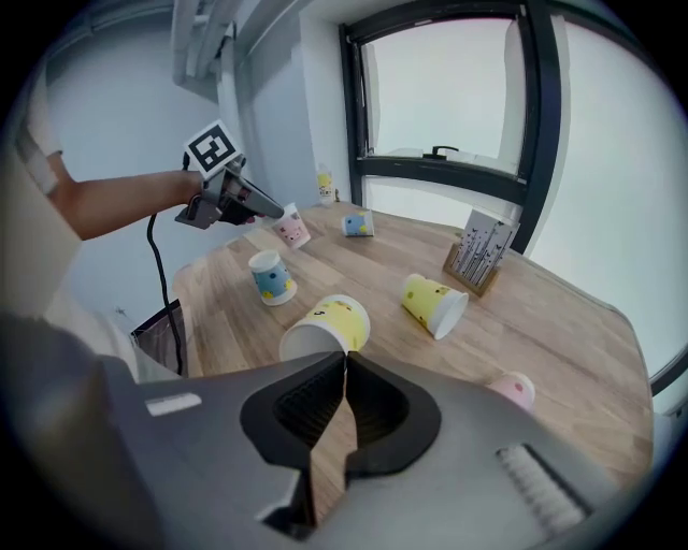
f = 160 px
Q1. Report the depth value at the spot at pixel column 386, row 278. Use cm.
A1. 31.5 cm

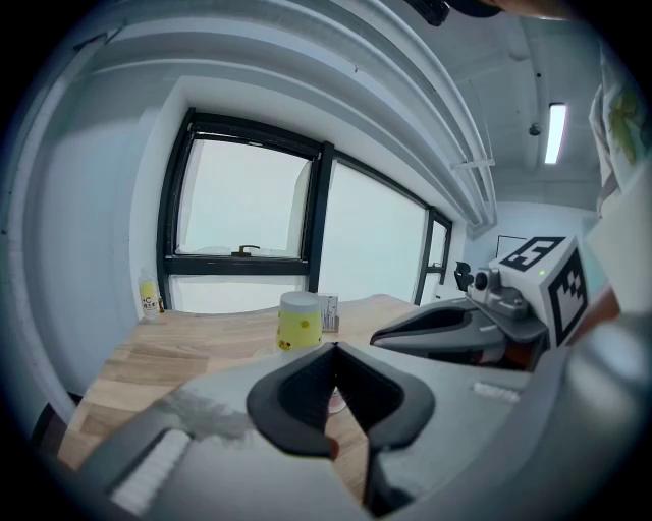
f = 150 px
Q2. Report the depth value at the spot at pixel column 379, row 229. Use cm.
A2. 140.6 cm

